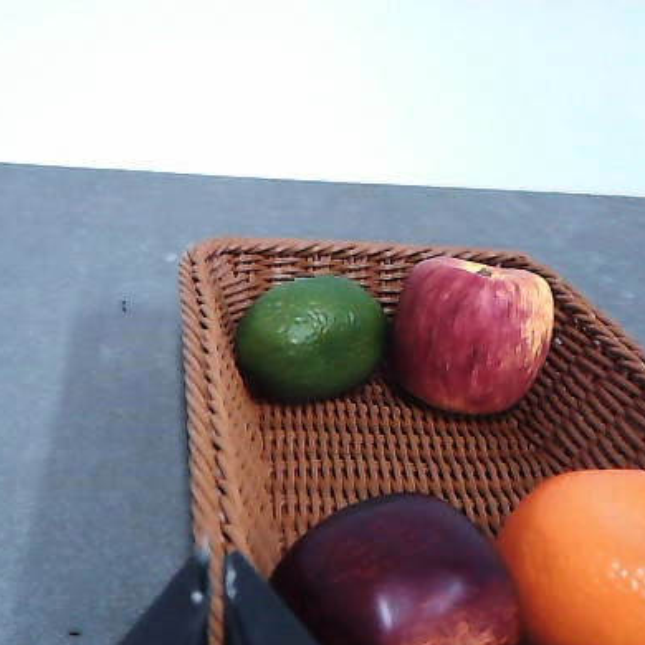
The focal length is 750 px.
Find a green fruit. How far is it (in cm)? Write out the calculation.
Pixel: (310, 339)
Opposite edges: (237, 349), (386, 328)
Size in the image = sqrt((386 - 237)^2 + (349 - 328)^2) = 150 px
Actual size: about 7.2 cm
Depth = focal length * actual size / size in the image = 750 * 7.2 / 150 = 36.0 cm
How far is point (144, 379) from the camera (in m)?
0.398
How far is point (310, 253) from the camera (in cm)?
40.1
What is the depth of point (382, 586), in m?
0.194
